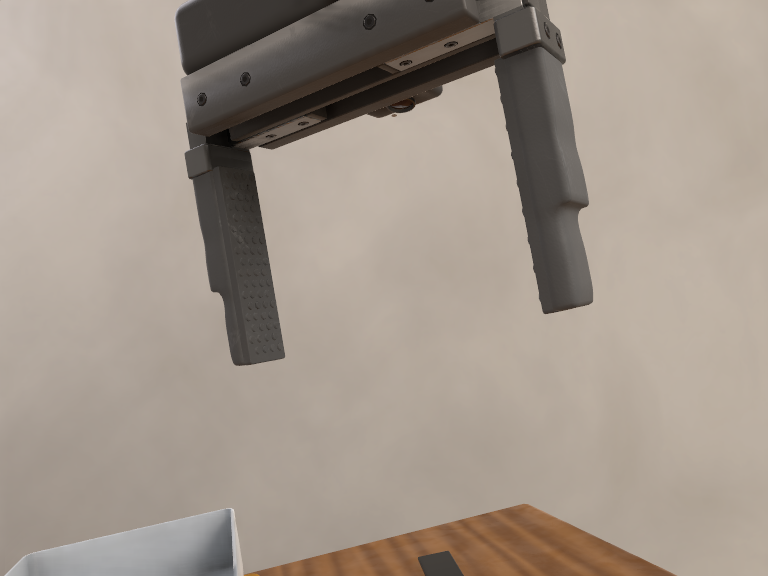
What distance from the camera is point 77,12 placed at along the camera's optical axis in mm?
1309

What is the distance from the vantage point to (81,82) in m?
1.298

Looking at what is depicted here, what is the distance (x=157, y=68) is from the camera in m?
1.332

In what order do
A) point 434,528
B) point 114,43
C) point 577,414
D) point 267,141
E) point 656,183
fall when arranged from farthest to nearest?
point 656,183, point 577,414, point 114,43, point 434,528, point 267,141

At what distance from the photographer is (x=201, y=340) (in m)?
1.301

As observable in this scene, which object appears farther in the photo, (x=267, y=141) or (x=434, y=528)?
(x=434, y=528)

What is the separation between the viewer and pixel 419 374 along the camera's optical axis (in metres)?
1.390

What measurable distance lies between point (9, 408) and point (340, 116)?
3.891 ft

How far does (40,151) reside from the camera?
1270 mm

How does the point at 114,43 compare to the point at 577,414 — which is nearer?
the point at 114,43

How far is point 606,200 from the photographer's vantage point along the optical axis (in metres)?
1.525

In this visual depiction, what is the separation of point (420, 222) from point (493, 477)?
0.539m

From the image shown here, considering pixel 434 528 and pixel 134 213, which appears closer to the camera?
pixel 434 528

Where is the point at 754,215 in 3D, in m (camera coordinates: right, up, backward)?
(0.860, 0.168, -1.608)

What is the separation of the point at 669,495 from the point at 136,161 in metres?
1.292

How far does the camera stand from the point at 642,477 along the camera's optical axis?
1479mm

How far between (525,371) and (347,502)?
45.0cm

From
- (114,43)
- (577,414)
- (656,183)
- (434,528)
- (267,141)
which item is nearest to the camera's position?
(267,141)

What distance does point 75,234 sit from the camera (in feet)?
4.165

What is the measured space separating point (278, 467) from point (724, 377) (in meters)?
0.999

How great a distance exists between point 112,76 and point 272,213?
1.289 ft

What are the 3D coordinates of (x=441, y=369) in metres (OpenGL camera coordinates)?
(0.116, -0.165, -1.402)

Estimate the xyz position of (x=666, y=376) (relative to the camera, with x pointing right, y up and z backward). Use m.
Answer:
(0.618, -0.194, -1.516)
